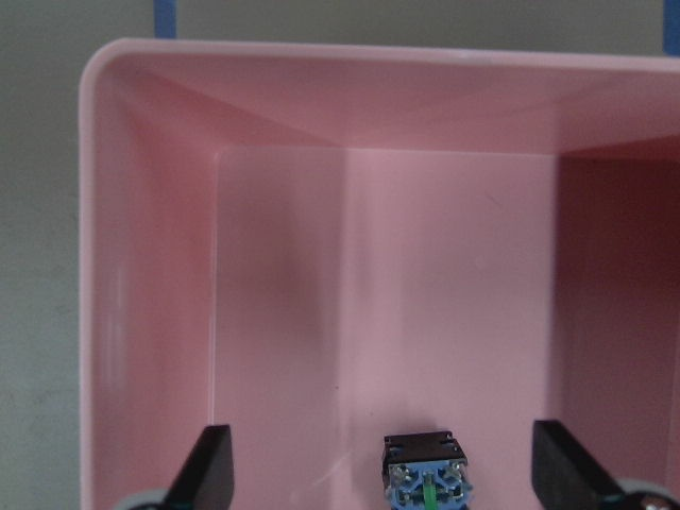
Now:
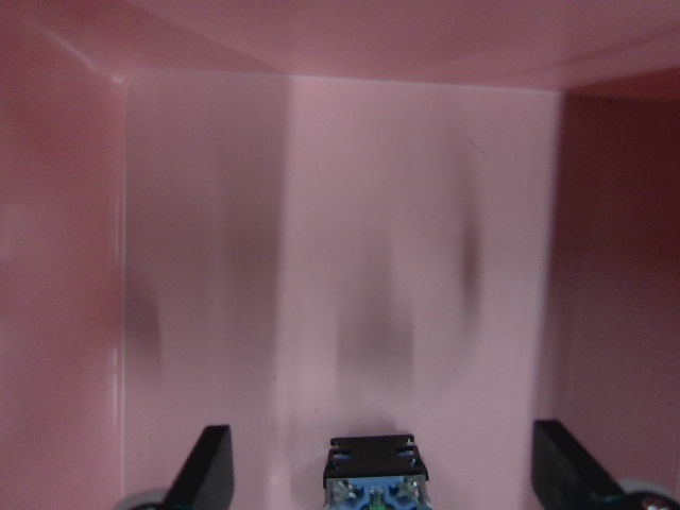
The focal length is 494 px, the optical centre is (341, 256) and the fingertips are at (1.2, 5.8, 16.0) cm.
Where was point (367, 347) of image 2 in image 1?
[409, 362]
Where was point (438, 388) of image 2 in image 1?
[469, 392]
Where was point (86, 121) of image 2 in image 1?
[193, 188]
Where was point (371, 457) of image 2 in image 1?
[421, 447]
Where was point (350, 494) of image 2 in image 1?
[407, 477]
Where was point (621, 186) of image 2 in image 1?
[608, 227]
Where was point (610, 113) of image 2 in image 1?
[595, 170]
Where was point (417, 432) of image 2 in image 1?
[453, 429]
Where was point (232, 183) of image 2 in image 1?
[300, 231]
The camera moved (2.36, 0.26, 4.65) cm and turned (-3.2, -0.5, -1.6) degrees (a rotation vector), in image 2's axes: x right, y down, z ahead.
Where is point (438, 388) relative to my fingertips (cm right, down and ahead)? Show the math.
In image 1: (469, 392)
Lens distortion: small
Corrected for the turn = (469, 392) rotated by (3.2, 0.5, 1.6) degrees = (468, 367)
Parallax in x = 468 - 438 = 30 px
Pixels from centre = 468 - 341 = 127 px
Depth = (focal length × move right - pixels from centre × move ahead) / parallax = (494 × 2.36 - 127 × 4.65) / 30 = (1165.84 - 590.55) / 30 = 575.29 / 30 = 19.2 cm
Right of the camera = (x - centre x) × depth / focal length = (438 - 341) × 19.2 / 494 = 3.8 cm
Down from the camera = (y - centre y) × depth / focal length = (388 - 256) × 19.2 / 494 = 5.1 cm
Offset = (right, down, depth) - fingertips = (3.8, 5.1, 19.2) - (1.2, 5.8, 16.0) = (2.6, -0.7, 3.2) cm
Between the fingers? no
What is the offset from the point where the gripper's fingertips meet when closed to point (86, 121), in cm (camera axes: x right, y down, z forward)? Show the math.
In image 1: (193, 188)
Lens distortion: small
Corrected for the turn = (193, 188) rotated by (3.2, 0.5, 1.6) degrees = (199, 156)
Parallax in x = 199 - 86 = 113 px
Pixels from centre = 199 - 341 = -142 px
Depth = (focal length × move right - pixels from centre × move ahead) / parallax = (494 × 2.36 - (-142) × 4.65) / 113 = (1165.84 - (-660.3)) / 113 = 1826.14 / 113 = 16.2 cm
Right of the camera = (x - centre x) × depth / focal length = (86 - 341) × 16.2 / 494 = -8.4 cm
Down from the camera = (y - centre y) × depth / focal length = (121 - 256) × 16.2 / 494 = -4.4 cm
Offset = (right, down, depth) - fingertips = (-8.4, -4.4, 16.2) - (1.2, 5.8, 16.0) = (-9.6, -10.2, 0.2) cm
Between the fingers? no
